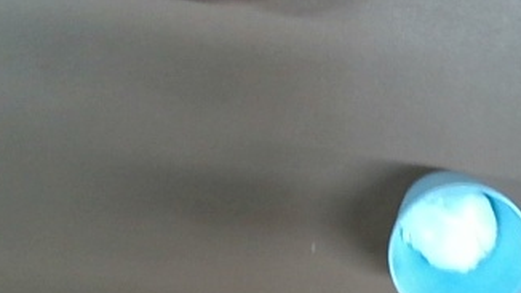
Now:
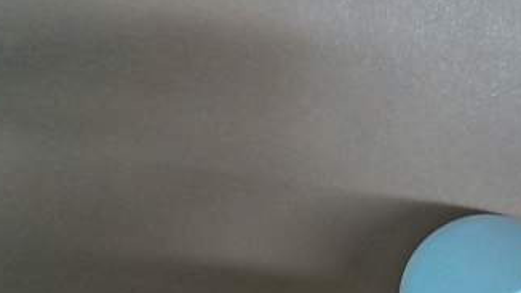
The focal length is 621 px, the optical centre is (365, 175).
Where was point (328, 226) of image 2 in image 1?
[363, 177]
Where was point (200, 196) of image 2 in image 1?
[297, 160]
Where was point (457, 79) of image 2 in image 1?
[430, 100]
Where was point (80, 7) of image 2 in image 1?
[242, 66]
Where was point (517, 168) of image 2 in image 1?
[463, 147]
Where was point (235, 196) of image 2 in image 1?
[315, 160]
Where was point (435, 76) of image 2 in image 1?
[418, 98]
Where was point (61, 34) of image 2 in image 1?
[232, 80]
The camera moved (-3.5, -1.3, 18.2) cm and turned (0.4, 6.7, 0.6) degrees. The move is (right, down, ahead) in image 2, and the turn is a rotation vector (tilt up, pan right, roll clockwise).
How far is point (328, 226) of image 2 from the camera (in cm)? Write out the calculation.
Match in image 1: (363, 177)
Lens distortion: small
With the camera's turn undone = (363, 177) rotated by (-0.4, -6.7, -0.6) degrees = (290, 182)
Disparity in y = 182 - 226 = -44 px
Pixels from centre = 182 - 175 = 7 px
Depth = (focal length * move down - pixels from centre * move ahead) / disparity = (621 * (-1.3) - 7 * 18.2) / (-44) = (-807.3 - 127.4) / (-44) = -934.7 / (-44) = 21.2 cm
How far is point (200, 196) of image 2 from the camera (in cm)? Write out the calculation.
Match in image 1: (297, 160)
Lens distortion: small
With the camera's turn undone = (297, 160) rotated by (-0.4, -6.7, -0.6) degrees = (222, 165)
Disparity in y = 165 - 196 = -31 px
Pixels from centre = 165 - 175 = -10 px
Depth = (focal length * move down - pixels from centre * move ahead) / disparity = (621 * (-1.3) - (-10) * 18.2) / (-31) = (-807.3 - (-182)) / (-31) = -625.3 / (-31) = 20.2 cm
